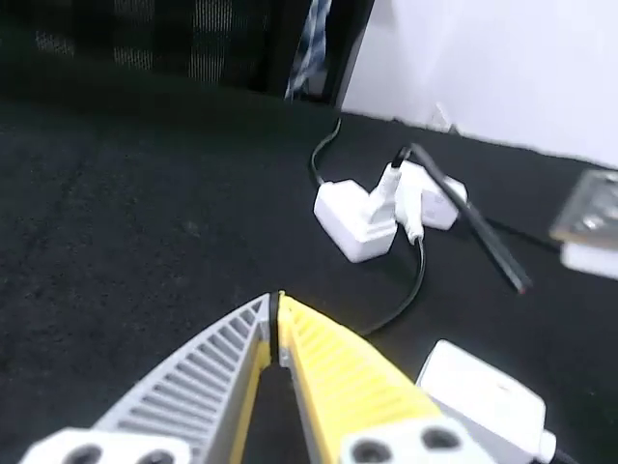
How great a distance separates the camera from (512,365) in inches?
8.78

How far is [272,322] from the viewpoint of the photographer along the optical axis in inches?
4.91

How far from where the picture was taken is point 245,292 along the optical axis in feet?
0.697

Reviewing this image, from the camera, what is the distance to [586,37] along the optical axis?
1.015m

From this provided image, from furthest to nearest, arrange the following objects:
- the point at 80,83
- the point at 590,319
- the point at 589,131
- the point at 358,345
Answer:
the point at 589,131 > the point at 80,83 > the point at 590,319 > the point at 358,345

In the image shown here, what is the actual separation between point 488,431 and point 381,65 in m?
1.918

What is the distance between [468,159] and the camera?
0.375 m

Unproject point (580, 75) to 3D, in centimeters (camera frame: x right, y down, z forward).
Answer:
(66.0, -35.5, 102.4)

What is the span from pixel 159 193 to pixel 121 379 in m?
0.115

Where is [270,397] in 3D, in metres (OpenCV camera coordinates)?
(-0.011, 0.068, 0.176)

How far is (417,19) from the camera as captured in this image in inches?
69.02

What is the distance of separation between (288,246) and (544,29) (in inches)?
49.72

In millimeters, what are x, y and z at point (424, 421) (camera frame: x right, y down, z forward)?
(22, 34, 77)

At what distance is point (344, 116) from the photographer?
0.386 metres

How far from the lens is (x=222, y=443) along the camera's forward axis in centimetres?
8.5

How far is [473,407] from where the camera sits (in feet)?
0.551

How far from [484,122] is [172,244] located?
4.584 ft

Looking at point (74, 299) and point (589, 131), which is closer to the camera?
point (74, 299)

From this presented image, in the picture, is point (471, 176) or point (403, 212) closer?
point (403, 212)

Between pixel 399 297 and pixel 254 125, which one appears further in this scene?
pixel 254 125

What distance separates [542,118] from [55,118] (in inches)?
46.39

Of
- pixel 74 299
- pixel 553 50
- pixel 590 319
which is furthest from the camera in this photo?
pixel 553 50

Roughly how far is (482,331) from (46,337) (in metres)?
0.207
